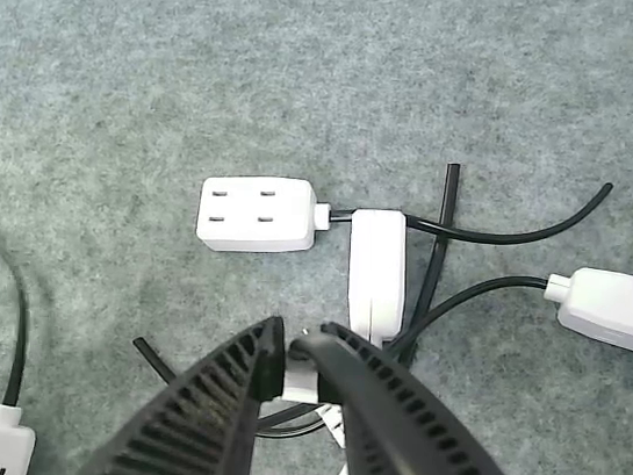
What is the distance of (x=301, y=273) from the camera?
0.762 ft

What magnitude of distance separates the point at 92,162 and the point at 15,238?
0.053m

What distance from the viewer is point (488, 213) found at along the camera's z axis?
227 millimetres

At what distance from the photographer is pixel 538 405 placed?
197mm

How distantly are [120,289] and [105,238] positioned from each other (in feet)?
0.092

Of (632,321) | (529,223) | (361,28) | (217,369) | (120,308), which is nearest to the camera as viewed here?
(217,369)

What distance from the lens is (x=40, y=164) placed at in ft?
0.918

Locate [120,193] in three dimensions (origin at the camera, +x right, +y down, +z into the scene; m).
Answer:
(-0.097, -0.022, 0.264)

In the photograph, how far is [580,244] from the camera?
215 mm

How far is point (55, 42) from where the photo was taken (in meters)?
0.310

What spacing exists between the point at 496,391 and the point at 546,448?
26 millimetres

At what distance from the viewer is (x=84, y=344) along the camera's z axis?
0.786 feet

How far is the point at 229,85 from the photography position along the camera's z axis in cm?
27.7

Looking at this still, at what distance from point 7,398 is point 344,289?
152mm

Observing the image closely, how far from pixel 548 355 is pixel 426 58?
152 millimetres

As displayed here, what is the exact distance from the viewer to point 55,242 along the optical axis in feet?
0.856

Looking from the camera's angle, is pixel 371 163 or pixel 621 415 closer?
pixel 621 415

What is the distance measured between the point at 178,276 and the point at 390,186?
106 millimetres

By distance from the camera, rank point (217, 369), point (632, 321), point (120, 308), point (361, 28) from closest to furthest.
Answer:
point (217, 369)
point (632, 321)
point (120, 308)
point (361, 28)

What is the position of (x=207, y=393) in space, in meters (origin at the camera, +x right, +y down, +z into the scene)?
(-0.021, 0.029, 0.099)

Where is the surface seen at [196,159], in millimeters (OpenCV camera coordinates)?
(-59, -38, 264)

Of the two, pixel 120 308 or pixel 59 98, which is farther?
pixel 59 98
